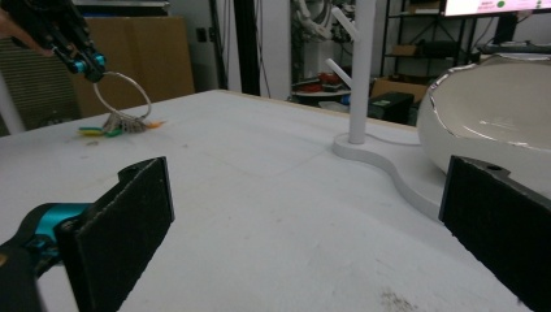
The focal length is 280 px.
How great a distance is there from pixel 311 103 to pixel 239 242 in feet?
9.395

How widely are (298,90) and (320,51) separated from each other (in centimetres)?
45.8

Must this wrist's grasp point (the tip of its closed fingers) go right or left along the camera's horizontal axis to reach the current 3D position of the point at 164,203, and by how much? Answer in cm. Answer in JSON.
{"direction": "left", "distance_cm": 4.2}

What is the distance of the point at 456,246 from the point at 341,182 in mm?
115

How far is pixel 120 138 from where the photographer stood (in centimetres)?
45.6

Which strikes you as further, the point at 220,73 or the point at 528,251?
the point at 220,73

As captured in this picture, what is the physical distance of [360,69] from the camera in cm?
31.4

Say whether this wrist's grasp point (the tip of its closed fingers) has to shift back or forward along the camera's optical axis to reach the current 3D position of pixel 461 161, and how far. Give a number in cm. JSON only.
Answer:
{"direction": "back", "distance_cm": 2.8}

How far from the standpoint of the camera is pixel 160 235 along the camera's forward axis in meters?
0.081

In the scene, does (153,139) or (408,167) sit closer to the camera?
(408,167)

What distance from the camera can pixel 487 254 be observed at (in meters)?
0.077

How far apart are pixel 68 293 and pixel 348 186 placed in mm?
238

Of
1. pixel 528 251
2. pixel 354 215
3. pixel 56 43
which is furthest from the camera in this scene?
pixel 56 43

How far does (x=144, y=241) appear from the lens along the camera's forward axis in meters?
0.073

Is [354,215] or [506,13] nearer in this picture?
[354,215]

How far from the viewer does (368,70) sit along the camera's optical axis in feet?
1.036

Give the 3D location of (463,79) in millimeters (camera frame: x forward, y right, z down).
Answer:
(275, 185, -74)

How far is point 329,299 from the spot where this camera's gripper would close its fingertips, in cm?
9.9

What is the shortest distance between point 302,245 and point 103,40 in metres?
1.892

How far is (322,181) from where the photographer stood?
29.5cm

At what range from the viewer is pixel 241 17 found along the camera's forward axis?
4.616 feet

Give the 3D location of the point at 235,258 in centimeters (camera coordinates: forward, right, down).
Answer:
(20.3, -2.8, 7.4)

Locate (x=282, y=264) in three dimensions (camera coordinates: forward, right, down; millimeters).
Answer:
(194, 5, 75)

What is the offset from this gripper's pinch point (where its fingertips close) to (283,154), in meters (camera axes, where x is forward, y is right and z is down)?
(0.250, 0.002, -0.009)

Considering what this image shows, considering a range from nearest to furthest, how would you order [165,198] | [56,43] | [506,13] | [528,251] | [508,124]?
1. [528,251]
2. [165,198]
3. [508,124]
4. [56,43]
5. [506,13]

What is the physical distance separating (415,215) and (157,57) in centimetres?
199.4

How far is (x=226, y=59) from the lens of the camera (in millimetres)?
1561
